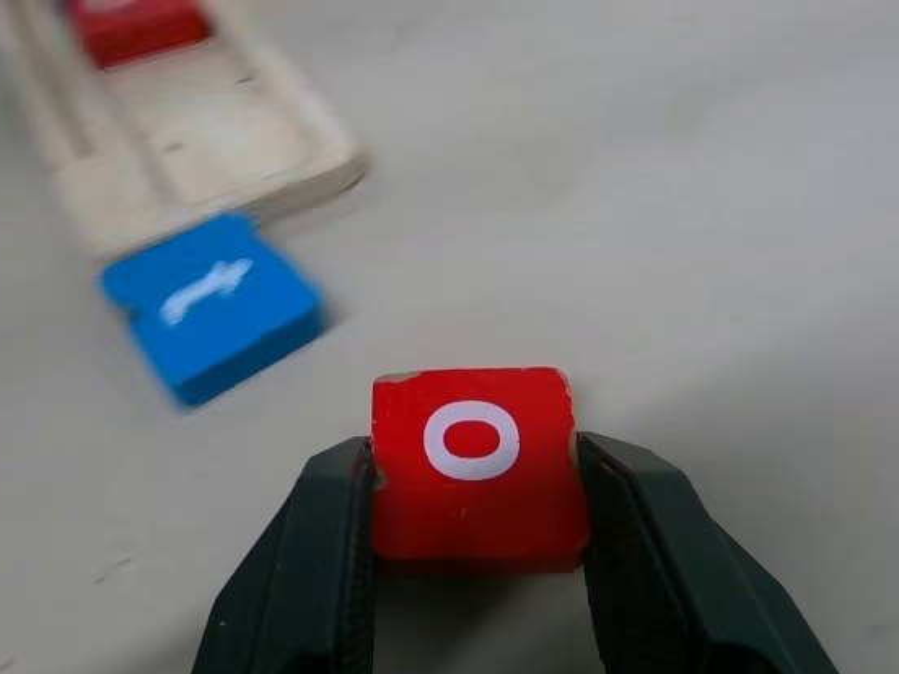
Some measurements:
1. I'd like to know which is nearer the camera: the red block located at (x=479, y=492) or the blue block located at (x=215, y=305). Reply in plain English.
Pretty sure it's the red block.
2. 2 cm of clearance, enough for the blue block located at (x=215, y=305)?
no
